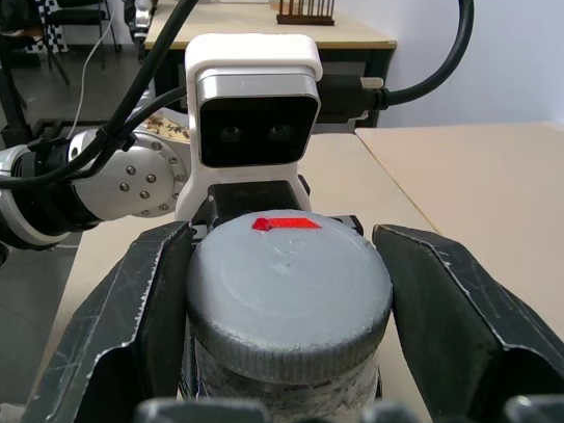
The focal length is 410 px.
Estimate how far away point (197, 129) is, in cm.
14.3
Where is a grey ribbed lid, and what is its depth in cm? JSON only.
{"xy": [290, 305], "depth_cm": 8.1}
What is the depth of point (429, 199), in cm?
52.1
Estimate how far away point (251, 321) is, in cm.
7.8
